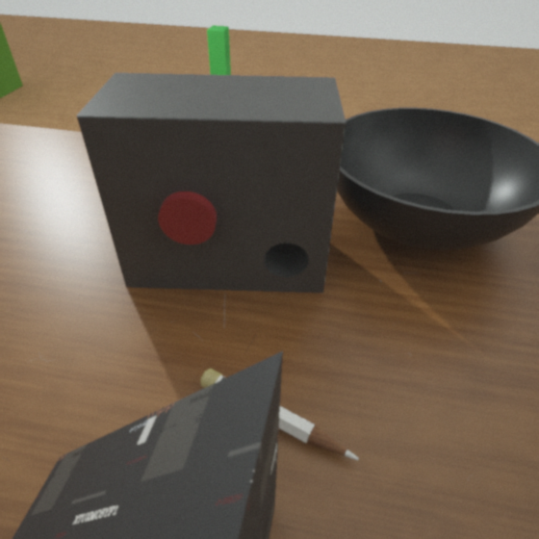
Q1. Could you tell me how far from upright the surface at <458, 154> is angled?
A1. around 32 degrees

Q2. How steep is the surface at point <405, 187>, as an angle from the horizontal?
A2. around 13 degrees

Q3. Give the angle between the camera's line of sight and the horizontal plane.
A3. around 42 degrees

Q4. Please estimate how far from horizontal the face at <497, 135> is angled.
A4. around 81 degrees

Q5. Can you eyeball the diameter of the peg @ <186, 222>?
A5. around 32 millimetres

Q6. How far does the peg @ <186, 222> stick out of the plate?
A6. around 7 millimetres

